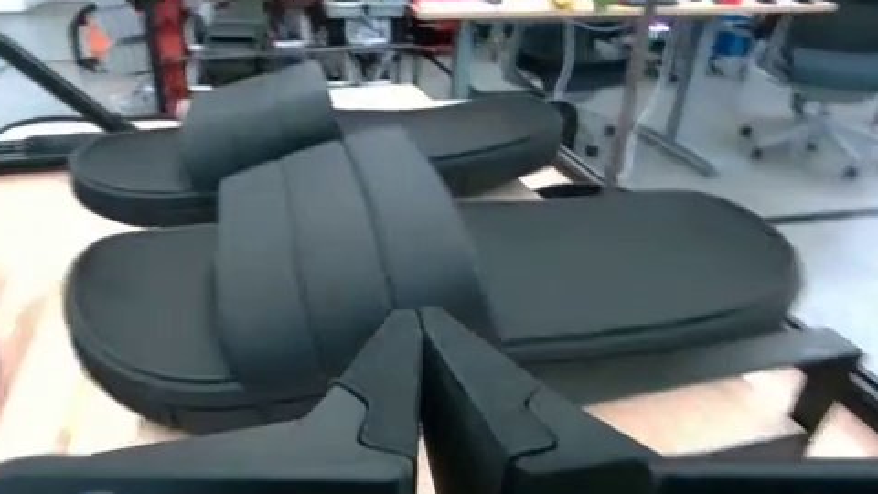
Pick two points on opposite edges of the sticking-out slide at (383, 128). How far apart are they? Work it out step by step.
Physical size ≈ 25.3 cm
Edges: (71, 162), (556, 110)
Apparent size = √((556 - 71)² + (162 - 110)²) = 488 px
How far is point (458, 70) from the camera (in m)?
2.566
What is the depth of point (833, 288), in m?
1.919
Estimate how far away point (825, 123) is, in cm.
283.8
